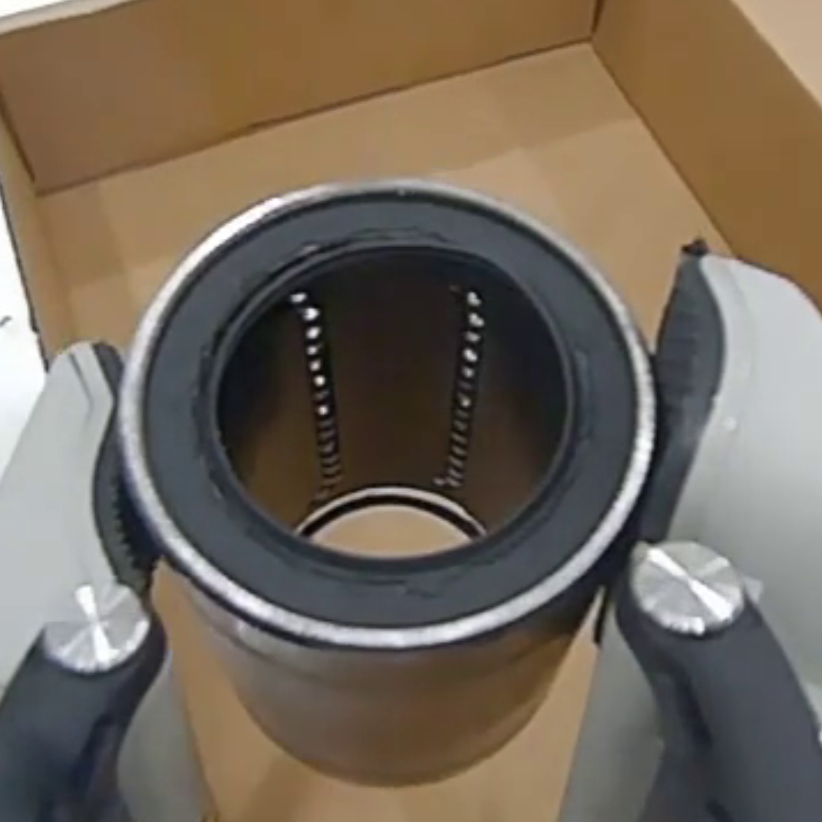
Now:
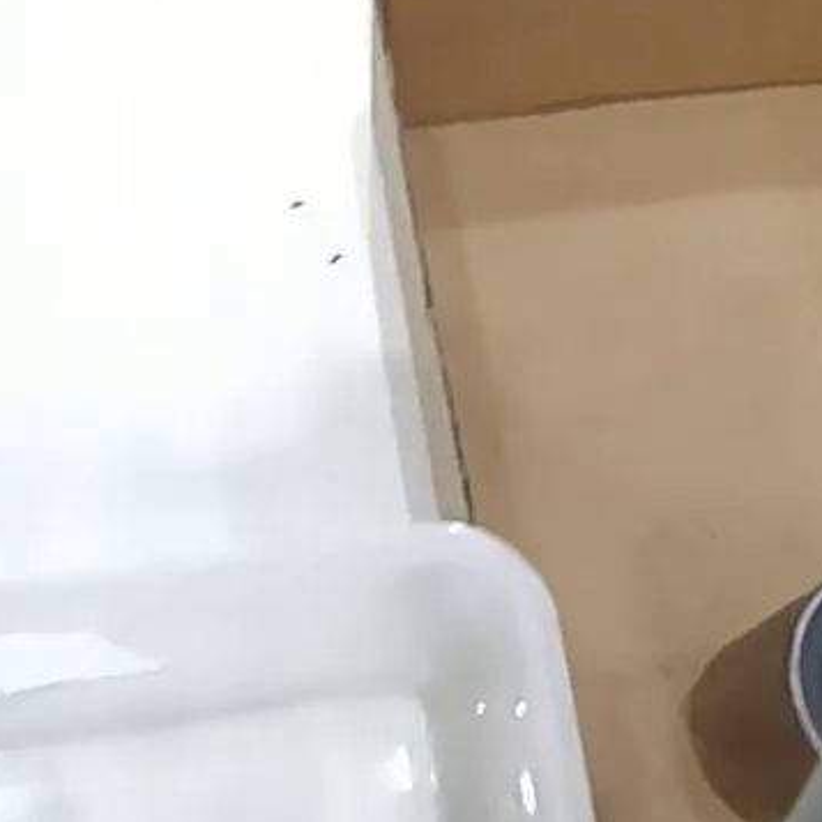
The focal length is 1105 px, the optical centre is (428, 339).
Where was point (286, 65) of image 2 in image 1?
out of view
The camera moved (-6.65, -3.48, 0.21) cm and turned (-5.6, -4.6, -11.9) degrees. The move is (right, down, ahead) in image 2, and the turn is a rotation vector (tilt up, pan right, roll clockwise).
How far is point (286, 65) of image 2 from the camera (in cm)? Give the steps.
Same point in image 1: out of view, so can't triangulate
Estimated depth ≈ 37.1 cm
